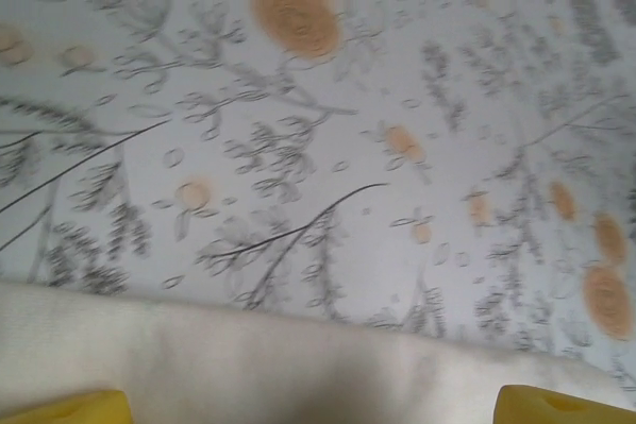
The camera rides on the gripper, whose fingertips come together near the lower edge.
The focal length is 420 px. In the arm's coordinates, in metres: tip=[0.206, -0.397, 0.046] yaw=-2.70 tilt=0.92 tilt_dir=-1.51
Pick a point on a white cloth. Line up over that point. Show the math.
White cloth: pixel (264, 411)
Spot straight below the gripper: (277, 409)
Error right in the image ~ -0.004 m
Error up in the image ~ 0.000 m
Image right, in the arm's axes = (cos(yaw), sin(yaw)) = (cos(-2.70), sin(-2.70)) = (-0.904, -0.427)
Image up, in the arm's axes = (-sin(yaw), cos(yaw)) = (0.427, -0.904)
Move = error right * image right + error up * image up = -0.004 * (-0.904, -0.427) + 0.000 * (0.427, -0.904) = (0.004, 0.002) m
New position = tip + move = (0.206, -0.397) + (0.004, 0.002) = (0.210, -0.395) m
Length of the move = sqrt(0.004**2 + 0.002**2) = 0.004 m
Lined up before the move (within 0.02 m)? 0.004 < 0.02, so yes
